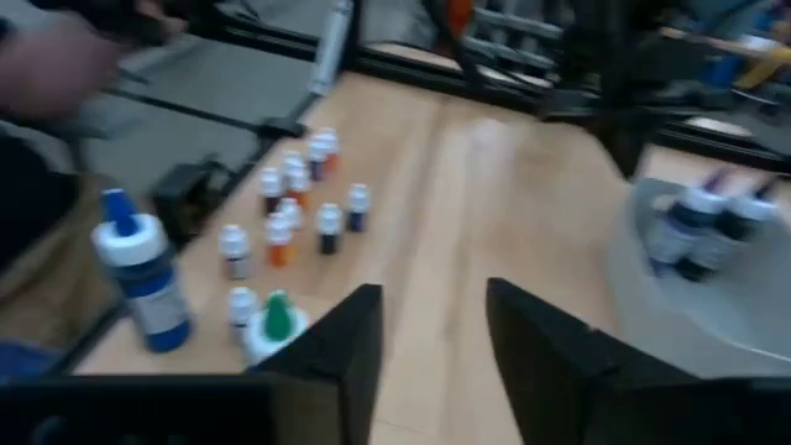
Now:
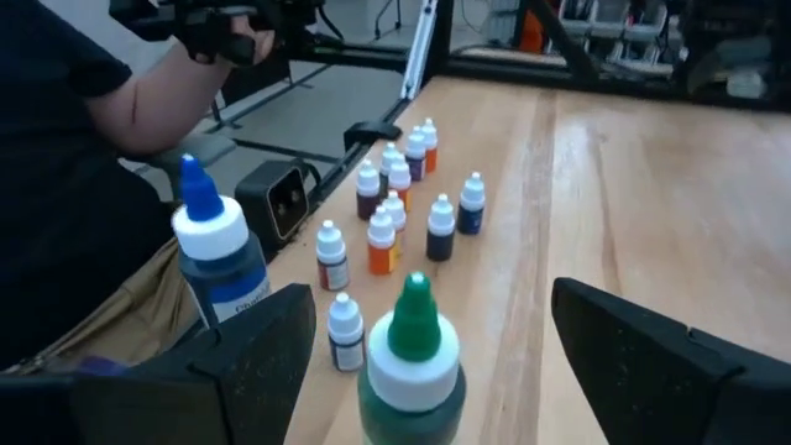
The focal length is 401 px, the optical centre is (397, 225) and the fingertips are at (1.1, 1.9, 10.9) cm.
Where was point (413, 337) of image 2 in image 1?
[278, 328]
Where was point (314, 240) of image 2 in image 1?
[217, 238]
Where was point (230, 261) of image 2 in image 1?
[148, 265]
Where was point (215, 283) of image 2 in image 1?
[136, 282]
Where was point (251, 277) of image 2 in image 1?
[164, 277]
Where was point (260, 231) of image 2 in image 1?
[170, 227]
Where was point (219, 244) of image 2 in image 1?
[140, 254]
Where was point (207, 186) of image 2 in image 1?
[129, 210]
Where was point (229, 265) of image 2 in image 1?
[147, 268]
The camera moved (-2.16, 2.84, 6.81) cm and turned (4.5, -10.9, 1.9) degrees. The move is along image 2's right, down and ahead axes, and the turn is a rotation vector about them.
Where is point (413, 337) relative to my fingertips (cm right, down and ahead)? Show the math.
Match in image 1: (278, 328)
Lens distortion: small
Without the rotation = (278, 328) rotated by (-4.5, 10.9, -1.9) degrees = (360, 361)
Parallax in x = 360 - 413 = -53 px
Pixels from centre = 360 - 397 = -37 px
Depth = (focal length · move right - pixels from centre · move ahead) / parallax = (401 · (-2.16) - (-37) · 6.81) / (-53) = (-866.16 - (-251.97)) / (-53) = -614.19 / (-53) = 11.6 cm
Right of the camera = (x - centre x) · depth / focal length = (413 - 397) · 11.6 / 401 = 0.5 cm
Down from the camera = (y - centre y) · depth / focal length = (337 - 225) · 11.6 / 401 = 3.2 cm
Offset = (right, down, depth) - fingertips = (0.5, 3.2, 11.6) - (1.1, 1.9, 10.9) = (-0.6, 1.3, 0.7) cm
Is that point where the fingertips would close? maybe
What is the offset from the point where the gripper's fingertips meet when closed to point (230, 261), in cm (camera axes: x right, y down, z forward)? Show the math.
Match in image 1: (148, 265)
Lens distortion: small
Without the rotation = (148, 265) rotated by (-4.5, 10.9, -1.9) degrees = (243, 298)
Parallax in y = 298 - 261 = 37 px
Pixels from centre = 298 - 225 = 73 px
Depth = (focal length · move down - pixels from centre · move ahead) / parallax = (401 · 2.84 - 73 · 6.81) / 37 = (1138.84 - 497.13) / 37 = 641.71 / 37 = 17.3 cm
Right of the camera = (x - centre x) · depth / focal length = (230 - 397) · 17.3 / 401 = -7.2 cm
Down from the camera = (y - centre y) · depth / focal length = (261 - 225) · 17.3 / 401 = 1.6 cm
Offset = (right, down, depth) - fingertips = (-7.2, 1.6, 17.3) - (1.1, 1.9, 10.9) = (-8.3, -0.3, 6.4) cm
Is that point where the fingertips would close? no
